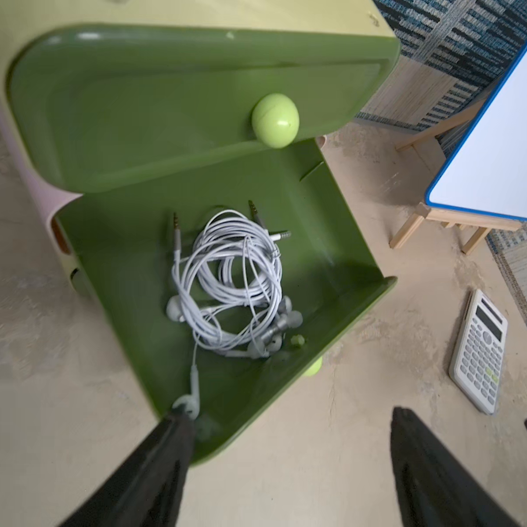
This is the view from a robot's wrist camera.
<question>If the camera were focused on the white calculator, would switching to the white earphones mean focusing farther away?
(a) no
(b) yes</question>
<answer>(a)</answer>
<question>For a person facing the camera, which one is on their left, the white calculator or the white earphones?
(a) the white calculator
(b) the white earphones</question>
<answer>(a)</answer>
<question>Which one, the white calculator or the white earphones, is not the rightmost of the two?
(a) the white calculator
(b) the white earphones</question>
<answer>(b)</answer>
<question>By the rule that equal-sized things look smaller with distance, which of two equal-sized objects at these positions would seem largest, the white calculator or the white earphones?
(a) the white calculator
(b) the white earphones</question>
<answer>(b)</answer>
